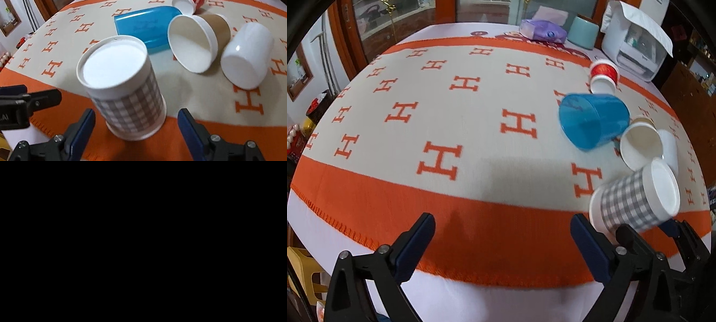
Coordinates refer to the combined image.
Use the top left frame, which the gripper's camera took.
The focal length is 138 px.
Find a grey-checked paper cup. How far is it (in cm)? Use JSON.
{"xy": [126, 92], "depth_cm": 8.2}
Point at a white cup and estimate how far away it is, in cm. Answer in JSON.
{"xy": [248, 56], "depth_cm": 10.8}
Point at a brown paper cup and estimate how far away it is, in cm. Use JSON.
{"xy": [199, 40], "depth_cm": 14.0}
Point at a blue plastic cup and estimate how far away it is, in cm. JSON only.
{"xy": [145, 27], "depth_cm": 18.2}
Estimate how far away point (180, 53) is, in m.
0.180
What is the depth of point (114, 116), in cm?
10.0
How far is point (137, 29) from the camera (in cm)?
18.2
